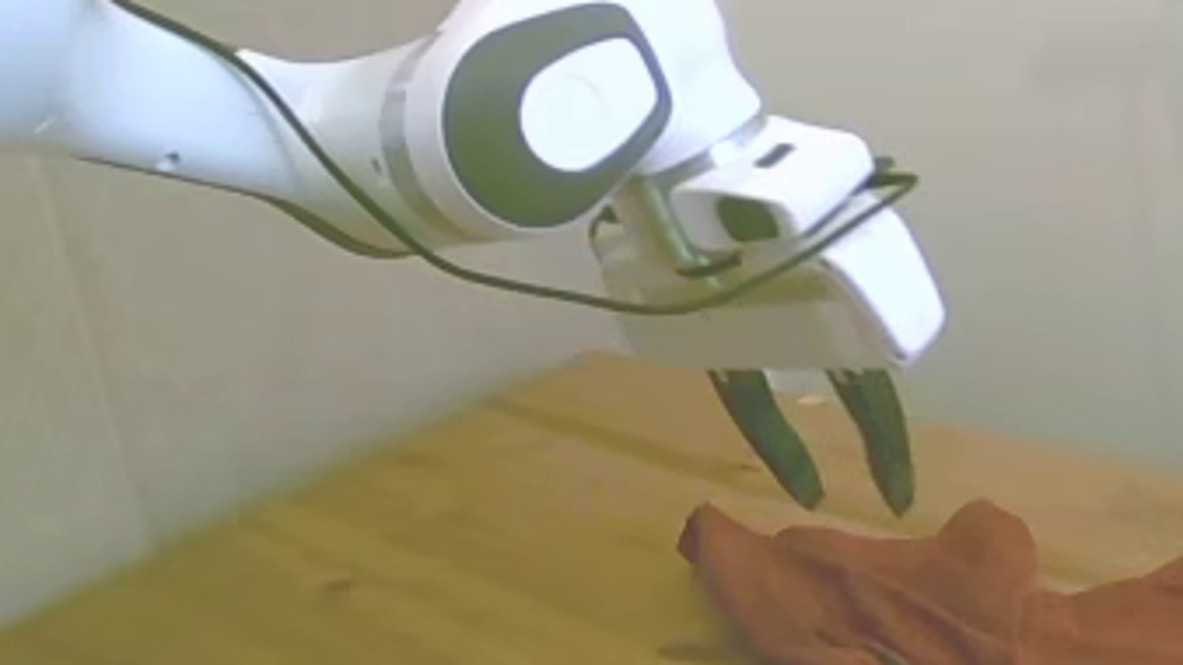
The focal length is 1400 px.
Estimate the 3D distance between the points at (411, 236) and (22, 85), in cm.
21.0
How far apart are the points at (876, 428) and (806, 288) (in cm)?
9.2
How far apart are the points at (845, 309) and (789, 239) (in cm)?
4.5
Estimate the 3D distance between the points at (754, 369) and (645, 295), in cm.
7.1
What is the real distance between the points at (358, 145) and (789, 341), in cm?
22.6
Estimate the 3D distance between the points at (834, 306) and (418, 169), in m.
0.202
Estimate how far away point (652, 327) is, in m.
0.764
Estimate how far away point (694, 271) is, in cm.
69.1
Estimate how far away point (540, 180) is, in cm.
57.5
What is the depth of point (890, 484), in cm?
72.3
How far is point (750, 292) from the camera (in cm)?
69.6
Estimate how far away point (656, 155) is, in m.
0.650
